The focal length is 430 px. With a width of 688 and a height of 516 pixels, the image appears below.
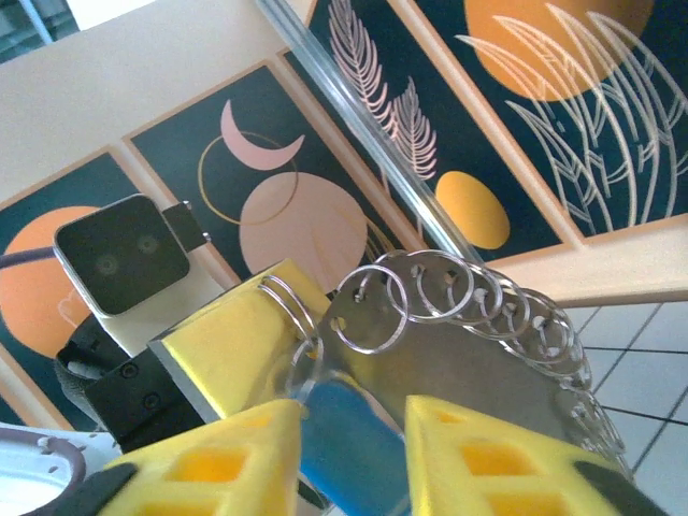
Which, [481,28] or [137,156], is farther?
[137,156]

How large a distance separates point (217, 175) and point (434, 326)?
2.455 feet

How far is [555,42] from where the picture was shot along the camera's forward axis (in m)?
0.511

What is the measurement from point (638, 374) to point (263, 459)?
0.584 m

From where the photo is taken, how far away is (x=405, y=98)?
2.533 feet

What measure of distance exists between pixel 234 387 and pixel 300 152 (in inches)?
30.97

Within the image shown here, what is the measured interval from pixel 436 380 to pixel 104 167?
0.787 m

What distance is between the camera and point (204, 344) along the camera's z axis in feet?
0.384

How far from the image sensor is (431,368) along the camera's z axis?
118mm

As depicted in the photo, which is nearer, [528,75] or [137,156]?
[528,75]

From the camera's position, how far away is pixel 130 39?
30.75 inches

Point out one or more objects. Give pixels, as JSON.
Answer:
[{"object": "keyring", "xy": [473, 323]}]

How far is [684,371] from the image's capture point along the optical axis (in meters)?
0.467

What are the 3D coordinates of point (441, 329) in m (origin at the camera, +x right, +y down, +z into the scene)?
(0.028, 0.019, 0.121)

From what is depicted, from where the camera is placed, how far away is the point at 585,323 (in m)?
0.671

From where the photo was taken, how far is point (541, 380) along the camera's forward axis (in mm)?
123

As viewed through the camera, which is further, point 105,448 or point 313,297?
point 105,448

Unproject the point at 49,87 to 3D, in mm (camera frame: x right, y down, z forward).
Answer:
(-506, -301, 724)
